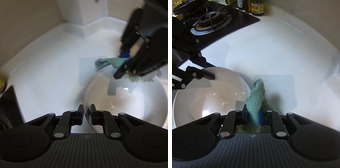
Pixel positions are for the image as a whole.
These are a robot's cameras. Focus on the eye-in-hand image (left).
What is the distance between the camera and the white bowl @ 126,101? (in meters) 0.20
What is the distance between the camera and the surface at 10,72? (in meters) 0.34
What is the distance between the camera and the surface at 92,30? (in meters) 0.36
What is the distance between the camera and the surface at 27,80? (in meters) 0.29
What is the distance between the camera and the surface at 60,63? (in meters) 0.30
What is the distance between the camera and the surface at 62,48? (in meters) 0.34
